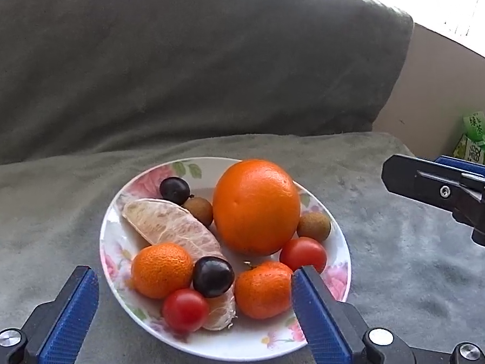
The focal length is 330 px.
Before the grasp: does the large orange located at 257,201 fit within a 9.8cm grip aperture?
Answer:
yes
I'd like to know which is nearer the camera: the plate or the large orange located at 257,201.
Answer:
the plate
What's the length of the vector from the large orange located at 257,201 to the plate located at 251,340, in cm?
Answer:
about 9cm
